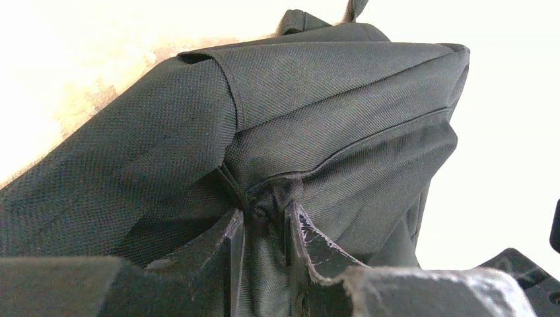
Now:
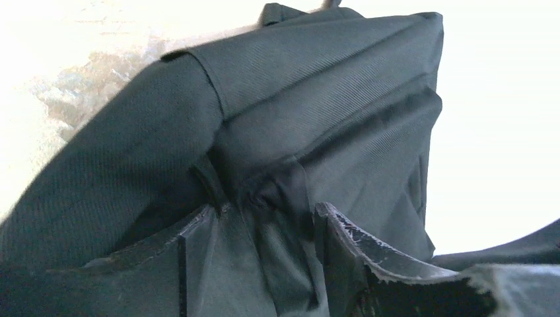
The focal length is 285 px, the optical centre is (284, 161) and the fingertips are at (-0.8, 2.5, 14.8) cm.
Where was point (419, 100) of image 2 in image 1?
[434, 134]
